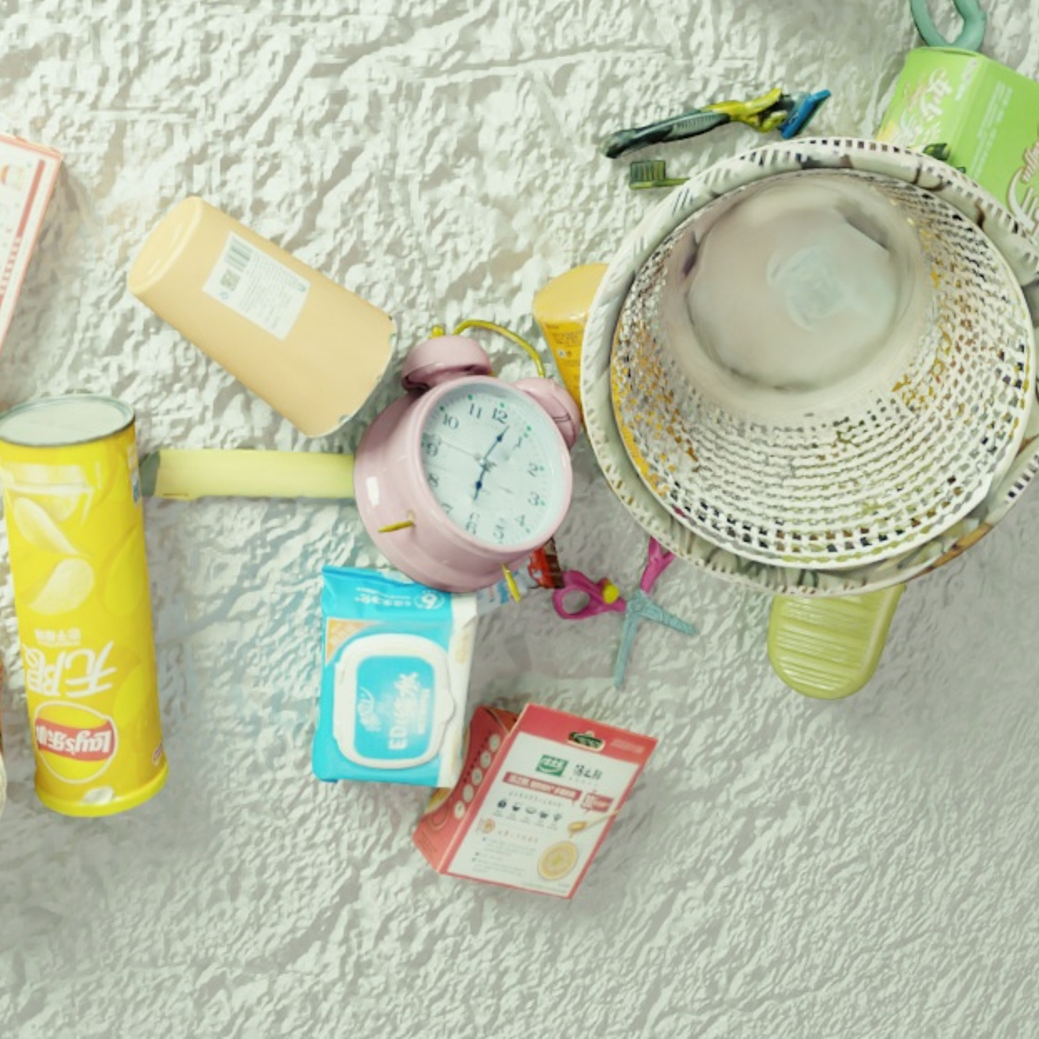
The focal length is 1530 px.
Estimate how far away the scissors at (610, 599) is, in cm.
99.1
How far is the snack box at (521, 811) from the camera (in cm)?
98.8
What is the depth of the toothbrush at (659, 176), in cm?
88.2
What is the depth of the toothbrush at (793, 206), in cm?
89.8
